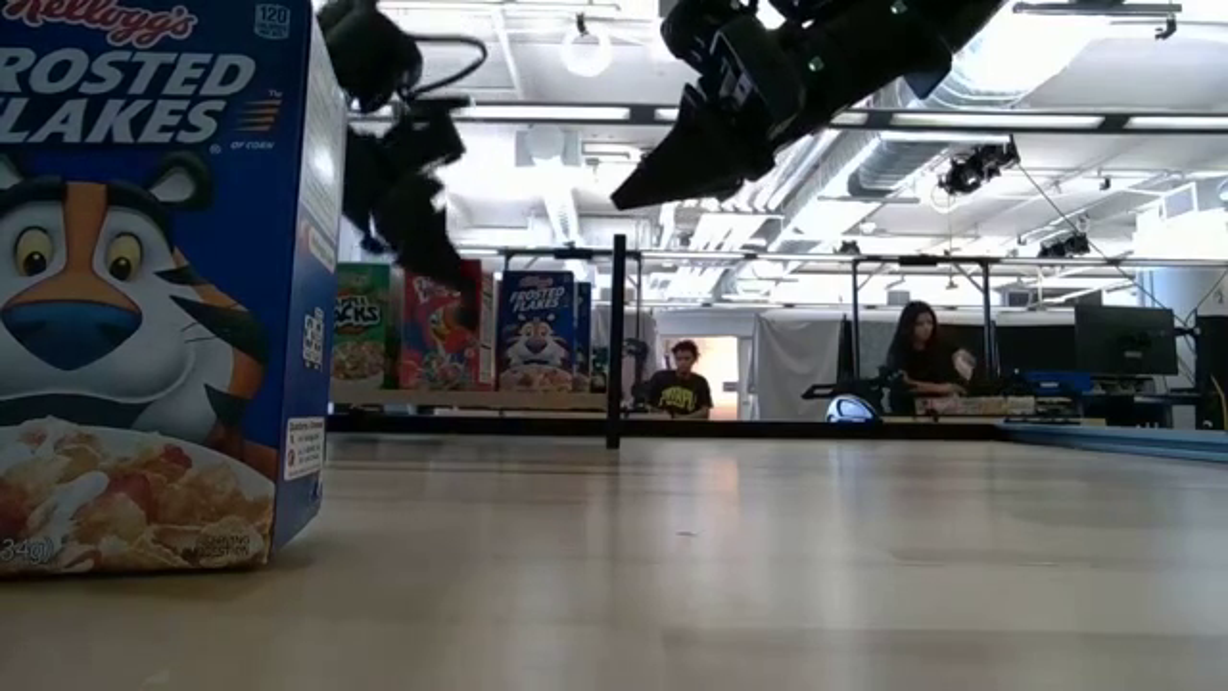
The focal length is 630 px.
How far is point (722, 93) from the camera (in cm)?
36.5
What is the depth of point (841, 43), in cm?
36.2
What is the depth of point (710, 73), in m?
0.407
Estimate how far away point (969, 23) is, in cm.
38.3
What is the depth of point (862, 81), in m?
0.372
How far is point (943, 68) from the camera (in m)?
0.368
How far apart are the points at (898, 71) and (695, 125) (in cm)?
13.1
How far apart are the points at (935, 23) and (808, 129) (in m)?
0.105
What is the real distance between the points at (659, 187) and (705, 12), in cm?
10.0
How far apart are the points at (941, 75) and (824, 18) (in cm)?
7.7
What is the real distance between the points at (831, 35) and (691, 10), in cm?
8.3
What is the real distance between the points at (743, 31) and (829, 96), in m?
0.095
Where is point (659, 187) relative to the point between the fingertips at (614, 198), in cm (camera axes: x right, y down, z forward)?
2.7, -0.4, -1.3
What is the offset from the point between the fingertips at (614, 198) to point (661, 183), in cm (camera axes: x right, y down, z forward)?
2.8, -0.6, -1.4
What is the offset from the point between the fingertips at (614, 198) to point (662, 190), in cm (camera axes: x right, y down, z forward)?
2.9, -0.2, -1.3
